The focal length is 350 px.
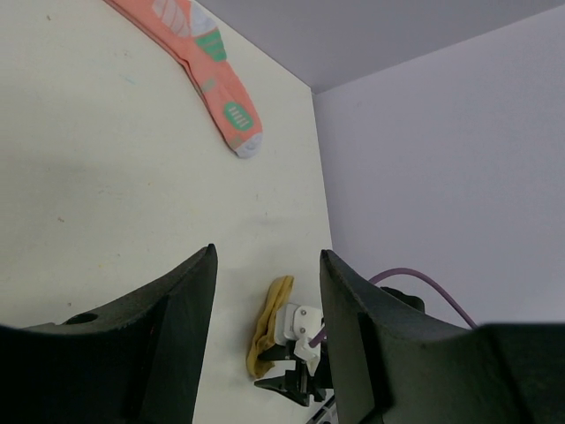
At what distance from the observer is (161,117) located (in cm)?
42.7

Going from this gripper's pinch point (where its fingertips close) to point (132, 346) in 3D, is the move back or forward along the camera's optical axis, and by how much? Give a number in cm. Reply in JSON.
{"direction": "back", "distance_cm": 8.2}

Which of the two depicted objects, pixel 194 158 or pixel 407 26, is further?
pixel 407 26

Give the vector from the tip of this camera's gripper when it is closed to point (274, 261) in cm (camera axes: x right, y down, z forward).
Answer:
(-0.5, 6.3, 45.0)

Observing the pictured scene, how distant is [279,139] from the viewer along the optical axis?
2.222ft

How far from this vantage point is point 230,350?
47.0 centimetres

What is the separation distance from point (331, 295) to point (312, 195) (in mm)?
657

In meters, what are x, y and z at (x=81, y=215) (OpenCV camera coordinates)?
(-0.189, 0.001, 0.325)

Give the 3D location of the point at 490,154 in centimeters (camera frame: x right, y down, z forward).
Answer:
(41.9, -12.0, 68.5)

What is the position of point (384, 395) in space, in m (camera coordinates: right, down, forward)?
(0.019, 0.033, 0.063)

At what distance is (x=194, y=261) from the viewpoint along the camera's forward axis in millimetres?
124

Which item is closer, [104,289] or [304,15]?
[104,289]

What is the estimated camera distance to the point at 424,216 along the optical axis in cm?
74.8

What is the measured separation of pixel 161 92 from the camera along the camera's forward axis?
17.11 inches

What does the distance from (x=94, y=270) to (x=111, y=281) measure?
0.070 ft

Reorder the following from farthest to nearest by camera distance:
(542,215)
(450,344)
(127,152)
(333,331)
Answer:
(542,215) → (127,152) → (333,331) → (450,344)

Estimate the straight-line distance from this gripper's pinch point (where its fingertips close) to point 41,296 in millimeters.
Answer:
243

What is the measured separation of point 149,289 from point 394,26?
713mm

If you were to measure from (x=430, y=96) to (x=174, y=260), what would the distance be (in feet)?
2.117

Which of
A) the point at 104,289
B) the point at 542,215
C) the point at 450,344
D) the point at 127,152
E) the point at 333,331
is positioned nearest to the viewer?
the point at 450,344

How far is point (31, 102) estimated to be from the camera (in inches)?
11.87

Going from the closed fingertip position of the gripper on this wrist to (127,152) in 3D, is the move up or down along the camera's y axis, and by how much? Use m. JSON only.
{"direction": "up", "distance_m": 0.086}

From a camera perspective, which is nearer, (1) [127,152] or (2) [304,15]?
(1) [127,152]

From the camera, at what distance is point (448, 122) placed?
0.728 metres

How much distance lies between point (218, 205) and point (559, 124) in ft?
2.082

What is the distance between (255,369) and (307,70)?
2.018 ft

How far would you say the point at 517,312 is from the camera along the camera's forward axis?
0.655 meters
